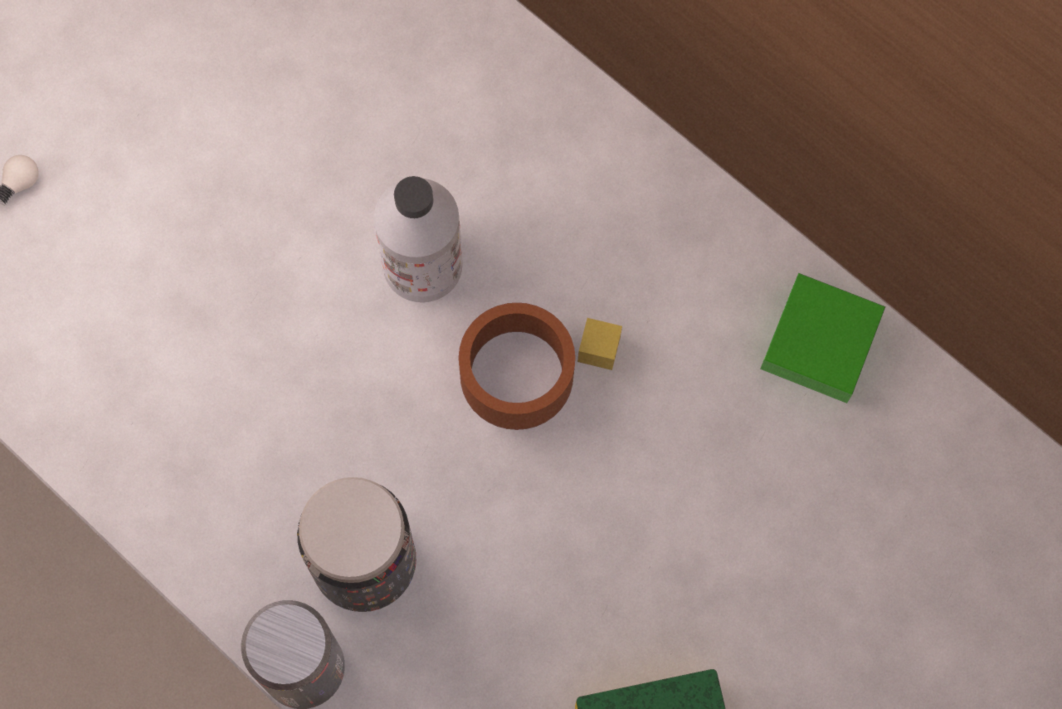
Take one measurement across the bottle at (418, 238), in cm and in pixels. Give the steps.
Actual size ≈ 6.5 cm
Edges: (377, 243), (460, 235)
Apparent size = √((460 − 377)² + (243 − 235)²) = 83 px
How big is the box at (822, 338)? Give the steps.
Actual size ≈ 8.8 cm
Edges: (804, 386), (842, 290)
Apparent size = √((842 − 804)² + (386 − 290)²) = 103 px
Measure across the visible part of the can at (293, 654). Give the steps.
Actual size ≈ 6.4 cm
Edges: (255, 678), (331, 632)
Apparent size = √((331 − 255)² + (678 − 632)²) = 89 px
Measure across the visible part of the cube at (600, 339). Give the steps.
Actual size ≈ 3.7 cm
Edges: (594, 366), (605, 322)
Apparent size = √((605 − 594)² + (366 − 322)²) = 45 px
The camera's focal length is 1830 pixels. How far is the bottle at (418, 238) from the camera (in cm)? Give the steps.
Depth = focal length × actual size / apparent size = 1830 × 6.5 / 83 = 143.3 cm
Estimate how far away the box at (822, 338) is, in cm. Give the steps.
Depth = focal length × actual size / apparent size = 1830 × 8.8 / 103 = 156.3 cm
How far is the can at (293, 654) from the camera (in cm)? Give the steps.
Depth = focal length × actual size / apparent size = 1830 × 6.4 / 89 = 131.6 cm
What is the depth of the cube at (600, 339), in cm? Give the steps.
Depth = focal length × actual size / apparent size = 1830 × 3.7 / 45 = 150.5 cm
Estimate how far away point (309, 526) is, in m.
1.360
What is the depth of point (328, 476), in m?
1.501
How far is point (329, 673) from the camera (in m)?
1.371
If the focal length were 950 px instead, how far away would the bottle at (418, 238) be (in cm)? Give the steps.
Depth = focal length × actual size / apparent size = 950 × 6.5 / 83 = 74.4 cm
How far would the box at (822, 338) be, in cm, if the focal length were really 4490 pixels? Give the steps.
Depth = focal length × actual size / apparent size = 4490 × 8.8 / 103 = 383.6 cm
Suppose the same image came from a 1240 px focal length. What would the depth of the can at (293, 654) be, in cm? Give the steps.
Depth = focal length × actual size / apparent size = 1240 × 6.4 / 89 = 89.2 cm
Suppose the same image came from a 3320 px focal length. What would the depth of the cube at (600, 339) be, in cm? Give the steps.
Depth = focal length × actual size / apparent size = 3320 × 3.7 / 45 = 273.0 cm
